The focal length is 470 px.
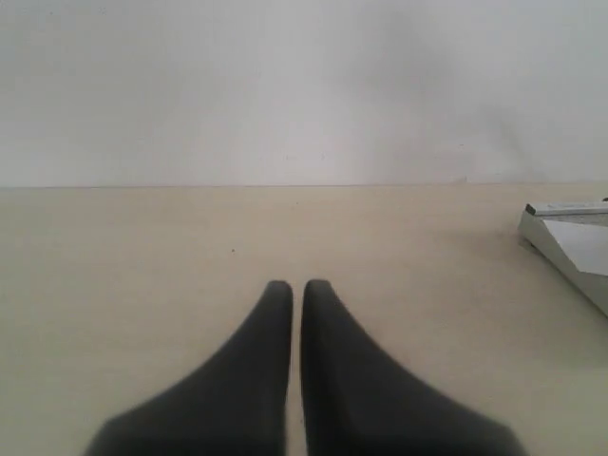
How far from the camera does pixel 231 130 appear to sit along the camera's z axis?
660 mm

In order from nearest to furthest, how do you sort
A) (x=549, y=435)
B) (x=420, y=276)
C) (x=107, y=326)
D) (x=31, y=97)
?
(x=549, y=435)
(x=107, y=326)
(x=420, y=276)
(x=31, y=97)

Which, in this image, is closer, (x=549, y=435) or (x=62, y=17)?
(x=549, y=435)

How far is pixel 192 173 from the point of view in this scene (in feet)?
2.265

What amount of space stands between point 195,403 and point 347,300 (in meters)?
0.446

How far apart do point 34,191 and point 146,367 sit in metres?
0.407

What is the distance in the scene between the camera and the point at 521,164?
737 millimetres

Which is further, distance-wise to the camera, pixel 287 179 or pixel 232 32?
pixel 287 179

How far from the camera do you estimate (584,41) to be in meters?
0.643

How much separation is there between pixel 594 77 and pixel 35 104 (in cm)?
76.7

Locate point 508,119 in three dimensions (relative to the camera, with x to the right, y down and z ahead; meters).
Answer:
(0.304, -0.130, 0.693)

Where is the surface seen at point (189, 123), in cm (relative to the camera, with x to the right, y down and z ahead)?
(-15.6, -11.6, 65.0)

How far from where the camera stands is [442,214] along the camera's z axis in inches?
26.69

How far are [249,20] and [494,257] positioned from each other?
1.393 feet

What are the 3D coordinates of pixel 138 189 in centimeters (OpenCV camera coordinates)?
(-24.6, -2.7, 70.4)

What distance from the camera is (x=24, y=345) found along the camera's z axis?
16.71 inches

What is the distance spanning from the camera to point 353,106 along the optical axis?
659 mm

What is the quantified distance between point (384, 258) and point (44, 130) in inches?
18.98

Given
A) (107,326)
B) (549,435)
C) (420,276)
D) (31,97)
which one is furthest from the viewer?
(31,97)

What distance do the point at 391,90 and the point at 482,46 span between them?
13.0 centimetres

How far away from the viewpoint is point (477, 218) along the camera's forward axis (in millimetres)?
674

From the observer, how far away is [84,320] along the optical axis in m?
0.455

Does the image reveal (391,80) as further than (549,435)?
Yes
